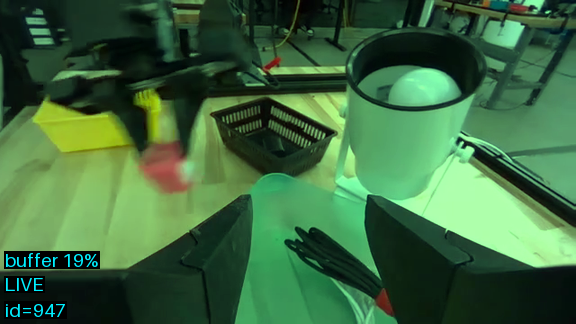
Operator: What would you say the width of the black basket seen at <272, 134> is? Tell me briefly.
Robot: Side to side, the width of the black basket seen at <272, 134> is about 16.6 cm.
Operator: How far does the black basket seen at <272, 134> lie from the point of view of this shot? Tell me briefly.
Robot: Along the camera's viewing axis, the black basket seen at <272, 134> is 48.3 cm out.
